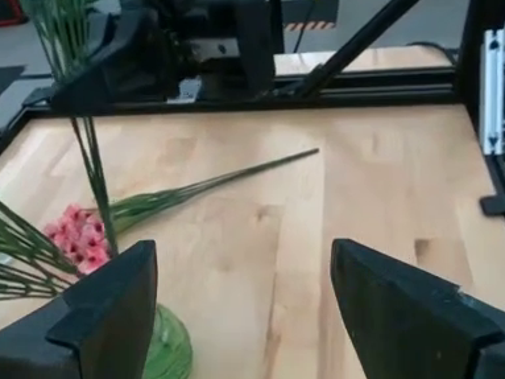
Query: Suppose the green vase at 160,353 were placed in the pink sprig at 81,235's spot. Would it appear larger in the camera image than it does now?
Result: No.
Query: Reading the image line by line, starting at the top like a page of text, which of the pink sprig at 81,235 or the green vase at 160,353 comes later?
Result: The green vase.
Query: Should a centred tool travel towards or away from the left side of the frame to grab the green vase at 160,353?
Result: Towards.
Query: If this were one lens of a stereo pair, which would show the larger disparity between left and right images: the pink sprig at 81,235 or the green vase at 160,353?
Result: The green vase.
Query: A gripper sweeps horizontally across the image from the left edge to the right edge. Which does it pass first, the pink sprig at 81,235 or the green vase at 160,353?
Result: The pink sprig.
